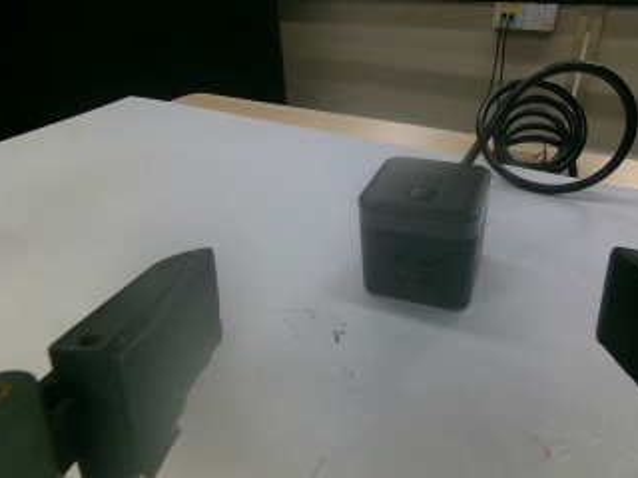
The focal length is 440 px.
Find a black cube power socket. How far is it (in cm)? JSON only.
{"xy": [425, 196], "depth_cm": 21.0}
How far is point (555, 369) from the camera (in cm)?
19.2
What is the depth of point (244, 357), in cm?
20.6
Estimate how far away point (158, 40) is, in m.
0.930
